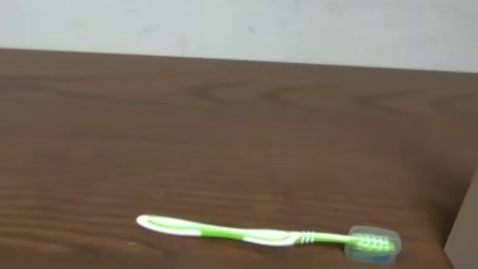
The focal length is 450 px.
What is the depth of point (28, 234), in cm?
32.8
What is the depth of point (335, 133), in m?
0.474
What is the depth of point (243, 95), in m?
0.531
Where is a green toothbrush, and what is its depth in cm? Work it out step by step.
Location: (374, 246)
Endpoints: (138, 223), (400, 247)
Apparent span = √((400 - 138)² + (247 - 223)²) = 263 px
Actual span ≈ 19.2 cm
Depth = focal length × actual span / apparent span = 450 × 19.2 / 263 = 32.9 cm
